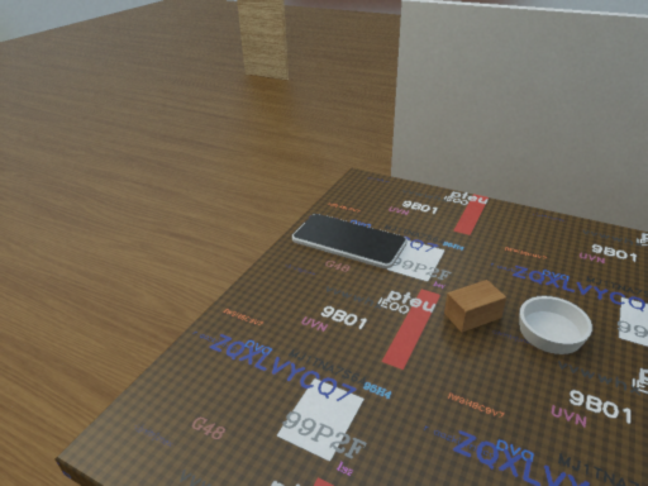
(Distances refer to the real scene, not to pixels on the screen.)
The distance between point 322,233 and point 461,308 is 23.4 centimeters.
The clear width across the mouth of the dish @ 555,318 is 6.5 centimeters.
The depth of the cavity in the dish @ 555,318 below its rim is 1.7 centimeters.
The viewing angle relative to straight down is 54°.
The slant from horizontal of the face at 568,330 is 1°.
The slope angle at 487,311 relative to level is 90°.
